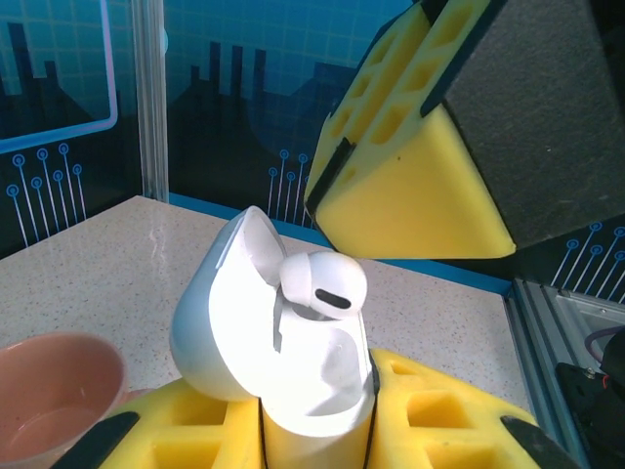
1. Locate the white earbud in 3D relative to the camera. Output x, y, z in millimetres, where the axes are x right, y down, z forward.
(3, 10, 78)
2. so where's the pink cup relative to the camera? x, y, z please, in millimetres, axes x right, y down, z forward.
(-221, 127, 331)
